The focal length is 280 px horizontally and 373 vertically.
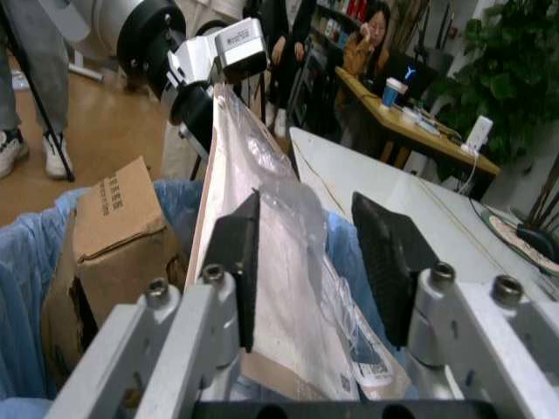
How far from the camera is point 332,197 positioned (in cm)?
53.5

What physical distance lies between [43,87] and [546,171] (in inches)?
138.18

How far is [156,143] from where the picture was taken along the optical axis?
6.874 ft

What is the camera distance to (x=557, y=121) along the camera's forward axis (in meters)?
2.33

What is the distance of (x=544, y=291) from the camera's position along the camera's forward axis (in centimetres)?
57.3

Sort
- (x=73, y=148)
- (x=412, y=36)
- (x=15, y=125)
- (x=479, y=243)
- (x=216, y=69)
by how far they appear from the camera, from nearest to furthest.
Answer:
1. (x=216, y=69)
2. (x=479, y=243)
3. (x=15, y=125)
4. (x=73, y=148)
5. (x=412, y=36)

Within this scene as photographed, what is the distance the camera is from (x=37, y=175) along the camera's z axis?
1.44 m

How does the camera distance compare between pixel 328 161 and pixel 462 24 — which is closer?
pixel 328 161

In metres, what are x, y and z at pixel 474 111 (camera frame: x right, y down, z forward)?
(1.664, -0.630, 2.354)

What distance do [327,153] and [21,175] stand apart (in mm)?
1570

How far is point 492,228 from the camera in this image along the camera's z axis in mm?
726

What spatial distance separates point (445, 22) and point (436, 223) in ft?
10.56

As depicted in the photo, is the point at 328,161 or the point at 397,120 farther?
the point at 397,120

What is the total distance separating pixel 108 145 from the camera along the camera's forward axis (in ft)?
6.14

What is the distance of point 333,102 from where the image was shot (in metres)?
2.48

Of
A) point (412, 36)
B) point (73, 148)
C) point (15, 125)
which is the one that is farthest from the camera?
point (412, 36)

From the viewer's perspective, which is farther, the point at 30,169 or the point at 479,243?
the point at 30,169

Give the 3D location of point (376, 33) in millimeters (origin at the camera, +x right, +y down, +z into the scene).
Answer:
(757, -1006, 2122)

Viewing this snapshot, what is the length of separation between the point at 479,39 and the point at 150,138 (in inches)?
105.70

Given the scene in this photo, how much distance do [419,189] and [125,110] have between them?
2.29 m

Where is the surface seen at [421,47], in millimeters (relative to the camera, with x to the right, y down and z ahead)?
(1636, -1387, 3171)

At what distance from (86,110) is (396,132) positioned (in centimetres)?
212.5

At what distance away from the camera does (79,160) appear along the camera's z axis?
1.67m
